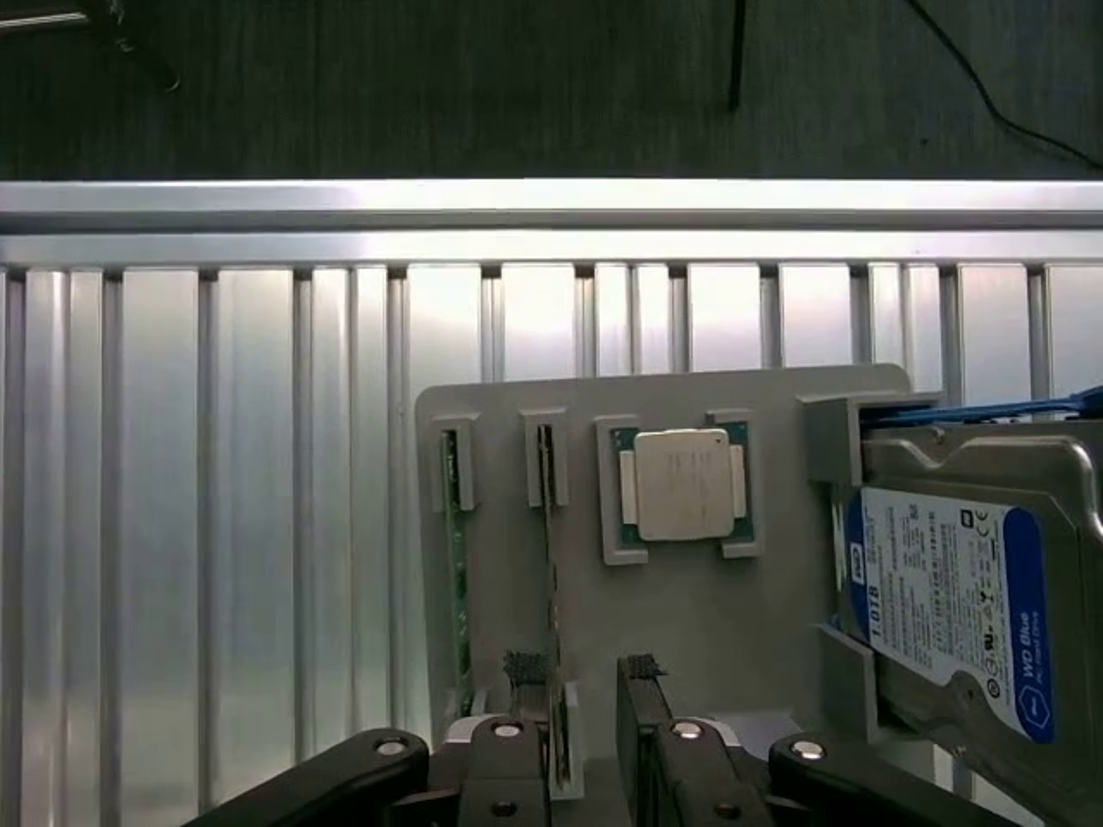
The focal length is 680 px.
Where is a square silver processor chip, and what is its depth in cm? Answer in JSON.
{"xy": [683, 466], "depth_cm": 26.6}
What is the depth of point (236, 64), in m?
1.135
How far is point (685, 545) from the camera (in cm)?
27.7
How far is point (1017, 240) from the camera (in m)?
0.296
